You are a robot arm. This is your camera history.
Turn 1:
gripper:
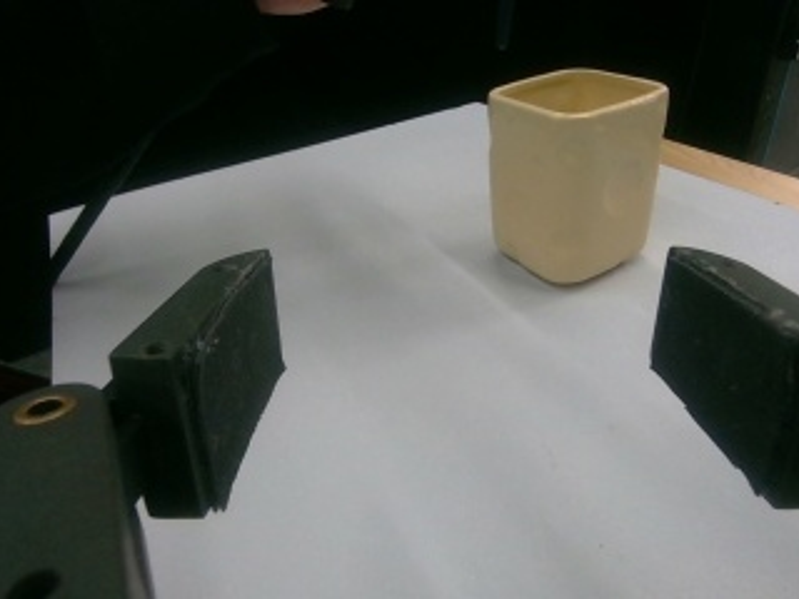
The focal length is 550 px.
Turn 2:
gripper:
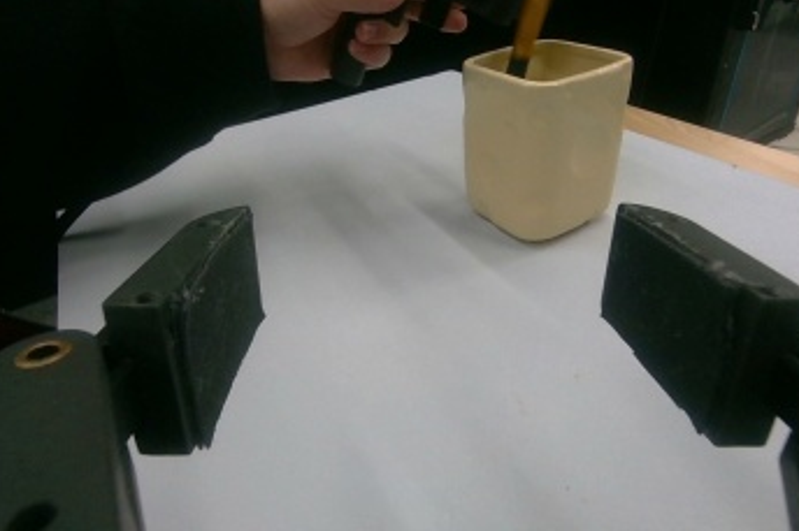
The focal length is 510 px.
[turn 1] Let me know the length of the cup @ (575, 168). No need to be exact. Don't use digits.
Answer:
fourteen centimetres
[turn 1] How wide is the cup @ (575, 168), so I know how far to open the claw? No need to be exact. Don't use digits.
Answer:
ten centimetres
